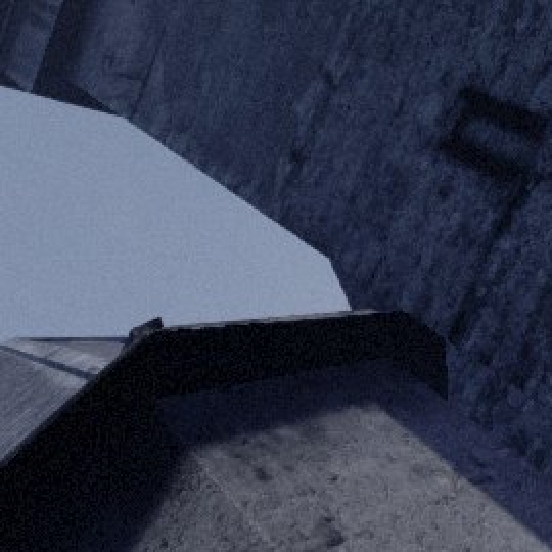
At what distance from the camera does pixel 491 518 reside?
16.0 feet

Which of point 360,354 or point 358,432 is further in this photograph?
point 360,354

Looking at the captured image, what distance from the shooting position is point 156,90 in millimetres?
8376

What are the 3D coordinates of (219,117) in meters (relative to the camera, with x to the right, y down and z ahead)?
(-0.62, -1.87, 7.56)

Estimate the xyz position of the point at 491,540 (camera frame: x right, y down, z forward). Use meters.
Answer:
(1.52, 1.80, 4.63)

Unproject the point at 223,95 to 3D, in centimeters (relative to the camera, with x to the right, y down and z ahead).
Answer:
(-58, -213, 752)

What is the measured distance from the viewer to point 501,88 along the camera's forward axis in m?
5.16

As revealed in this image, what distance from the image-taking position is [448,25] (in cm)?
550

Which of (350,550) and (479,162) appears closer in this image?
(350,550)

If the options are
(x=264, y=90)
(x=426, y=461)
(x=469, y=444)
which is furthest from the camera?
(x=264, y=90)

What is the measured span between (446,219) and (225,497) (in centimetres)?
288

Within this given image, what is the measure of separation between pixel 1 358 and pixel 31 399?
2744mm

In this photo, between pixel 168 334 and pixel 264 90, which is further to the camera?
pixel 264 90

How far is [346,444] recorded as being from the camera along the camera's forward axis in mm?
5072

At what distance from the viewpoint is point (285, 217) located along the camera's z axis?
270 inches

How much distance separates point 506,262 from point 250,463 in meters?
2.50

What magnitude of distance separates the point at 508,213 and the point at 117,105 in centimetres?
582

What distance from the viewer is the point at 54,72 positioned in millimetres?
9770

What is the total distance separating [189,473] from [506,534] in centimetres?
230

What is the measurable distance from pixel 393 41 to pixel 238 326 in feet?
10.4

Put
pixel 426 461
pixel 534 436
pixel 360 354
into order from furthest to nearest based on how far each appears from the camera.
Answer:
1. pixel 534 436
2. pixel 360 354
3. pixel 426 461

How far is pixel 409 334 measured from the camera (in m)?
6.71

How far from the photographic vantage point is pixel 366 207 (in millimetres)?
6127
